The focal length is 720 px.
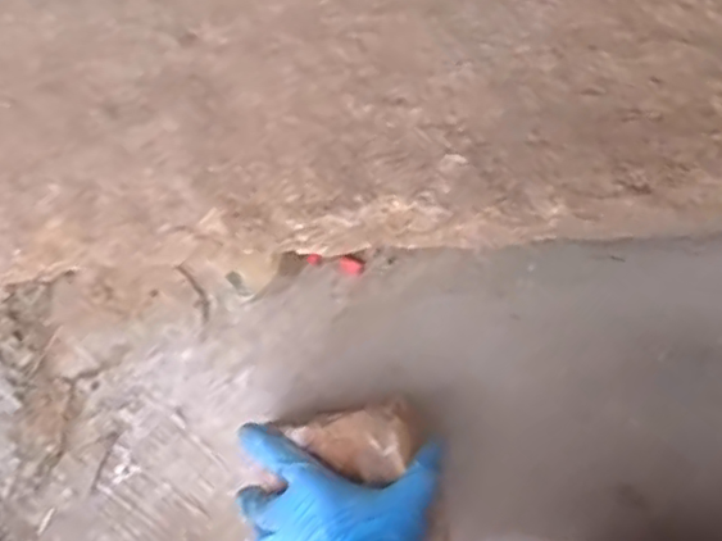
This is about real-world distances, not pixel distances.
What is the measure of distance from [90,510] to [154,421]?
9.8cm

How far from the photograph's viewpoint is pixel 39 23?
19.80 inches

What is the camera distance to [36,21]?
0.504 meters

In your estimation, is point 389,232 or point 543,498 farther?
point 543,498

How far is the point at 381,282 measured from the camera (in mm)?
622

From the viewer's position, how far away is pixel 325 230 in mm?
456

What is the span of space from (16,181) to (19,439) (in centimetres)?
31.4

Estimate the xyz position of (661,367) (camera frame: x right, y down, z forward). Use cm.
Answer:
(24.4, 7.8, 56.7)

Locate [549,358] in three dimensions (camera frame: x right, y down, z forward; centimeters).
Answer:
(15.8, 7.2, 59.1)

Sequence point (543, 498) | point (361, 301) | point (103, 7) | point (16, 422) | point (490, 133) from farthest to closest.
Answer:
point (16, 422)
point (361, 301)
point (543, 498)
point (103, 7)
point (490, 133)

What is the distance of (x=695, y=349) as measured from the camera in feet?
1.827

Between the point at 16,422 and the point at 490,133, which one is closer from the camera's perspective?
the point at 490,133

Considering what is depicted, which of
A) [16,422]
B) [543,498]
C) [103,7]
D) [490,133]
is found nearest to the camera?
[490,133]

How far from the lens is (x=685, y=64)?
0.444 meters

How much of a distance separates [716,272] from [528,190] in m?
0.213

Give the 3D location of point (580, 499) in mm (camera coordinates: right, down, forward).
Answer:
(174, 178, 567)

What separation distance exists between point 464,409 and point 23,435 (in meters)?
0.397

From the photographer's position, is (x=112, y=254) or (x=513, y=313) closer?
(x=112, y=254)

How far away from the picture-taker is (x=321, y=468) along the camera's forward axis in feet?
1.735

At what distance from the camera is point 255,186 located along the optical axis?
0.461m

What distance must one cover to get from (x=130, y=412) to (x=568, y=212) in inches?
17.33

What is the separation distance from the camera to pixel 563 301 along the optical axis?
0.591 meters

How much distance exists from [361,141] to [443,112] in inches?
2.18
